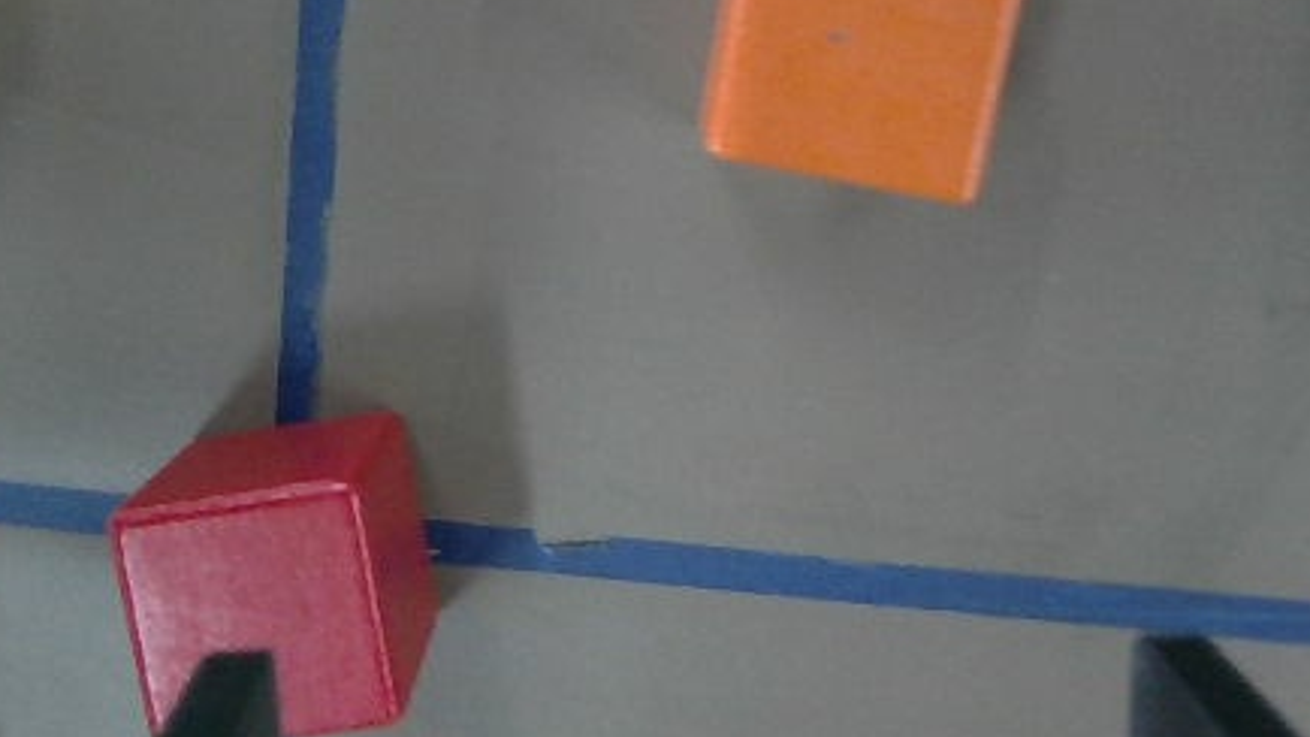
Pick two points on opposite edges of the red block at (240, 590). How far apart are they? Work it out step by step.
Actual span: about 6.2 cm
Endpoints: (127, 609), (428, 559)
Span in the image = sqrt((428 - 127)^2 + (609 - 559)^2) = 305 px
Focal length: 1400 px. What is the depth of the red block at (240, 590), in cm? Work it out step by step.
Depth = focal length * actual span / span in the image = 1400 * 6.2 / 305 = 28.5 cm
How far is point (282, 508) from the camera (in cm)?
26.2
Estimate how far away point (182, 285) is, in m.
0.31
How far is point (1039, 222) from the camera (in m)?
0.30
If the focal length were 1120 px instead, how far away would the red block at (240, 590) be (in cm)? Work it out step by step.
Depth = focal length * actual span / span in the image = 1120 * 6.2 / 305 = 22.8 cm
